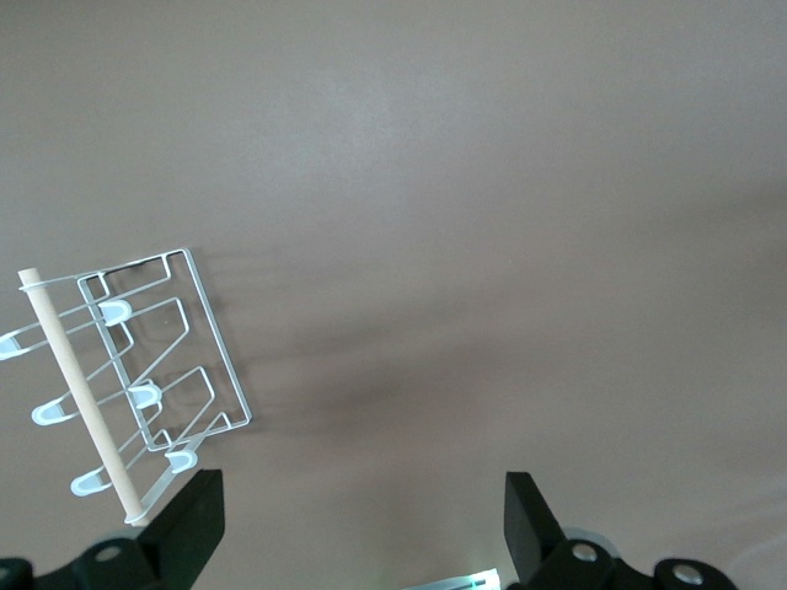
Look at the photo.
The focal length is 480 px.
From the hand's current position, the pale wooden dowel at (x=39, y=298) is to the left.
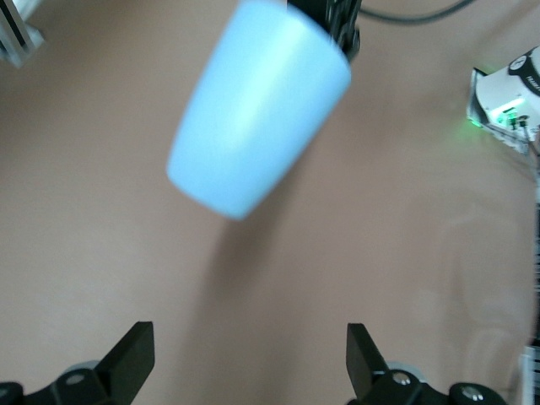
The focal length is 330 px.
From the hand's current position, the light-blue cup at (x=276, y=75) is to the right.
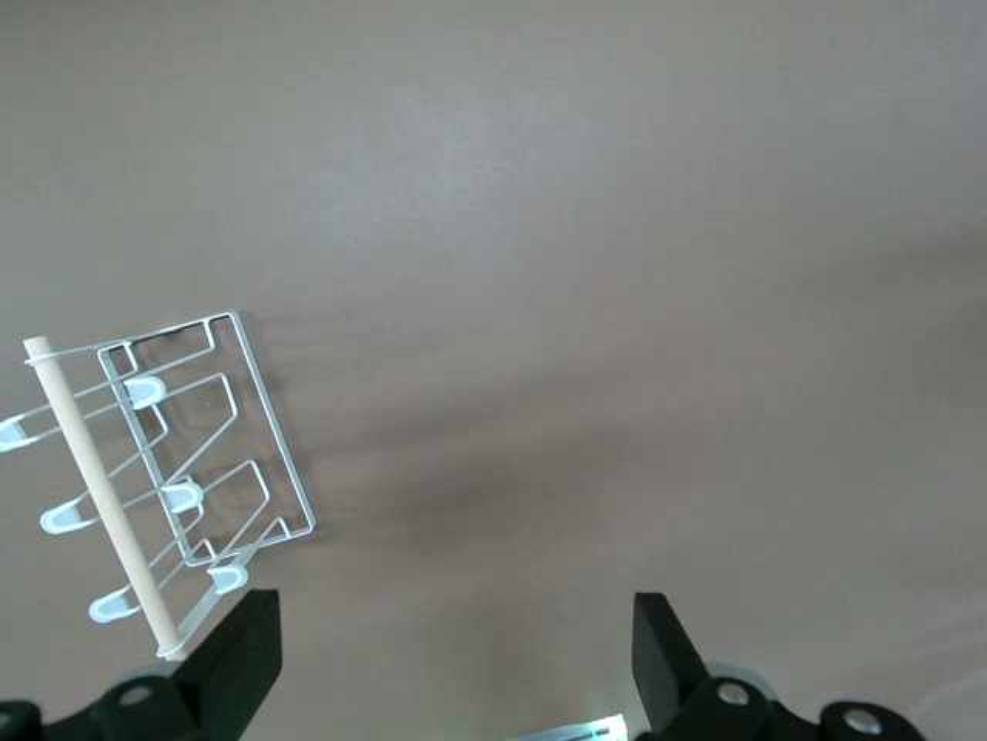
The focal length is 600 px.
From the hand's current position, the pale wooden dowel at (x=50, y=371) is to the left.
